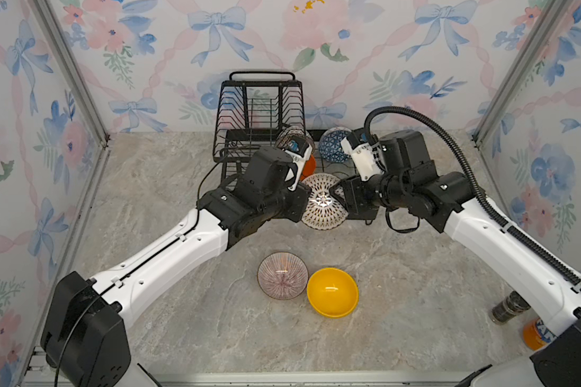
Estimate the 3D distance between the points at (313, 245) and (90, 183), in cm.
68.3
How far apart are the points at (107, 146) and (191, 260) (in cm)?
85.1
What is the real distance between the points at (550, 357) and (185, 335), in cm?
65.4
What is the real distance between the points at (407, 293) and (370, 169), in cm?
37.6
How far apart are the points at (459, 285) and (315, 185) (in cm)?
43.9
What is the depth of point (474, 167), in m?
1.16
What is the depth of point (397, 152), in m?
0.62
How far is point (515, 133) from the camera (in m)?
1.12
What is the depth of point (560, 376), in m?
0.45
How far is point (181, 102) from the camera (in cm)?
117.1
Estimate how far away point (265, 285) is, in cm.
89.4
